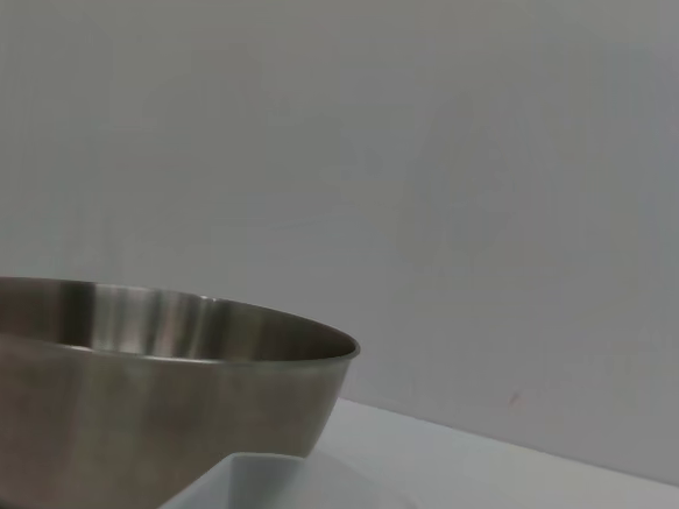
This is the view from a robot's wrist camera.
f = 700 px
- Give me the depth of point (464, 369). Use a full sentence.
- Point (464, 369) is at a depth of 58.2 centimeters.
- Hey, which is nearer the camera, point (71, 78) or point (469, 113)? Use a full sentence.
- In this photo, of point (71, 78) and point (469, 113), the one closer to the camera is point (469, 113).
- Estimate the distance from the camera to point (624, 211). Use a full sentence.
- The distance from the camera to point (624, 211) comes out to 53.1 centimeters.
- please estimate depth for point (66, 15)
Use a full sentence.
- Point (66, 15) lies at roughly 72.4 centimeters from the camera.
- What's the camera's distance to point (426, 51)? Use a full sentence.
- The depth of point (426, 51) is 58.5 centimeters.
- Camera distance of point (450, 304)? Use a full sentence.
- Point (450, 304) lies at roughly 58.4 centimeters from the camera.
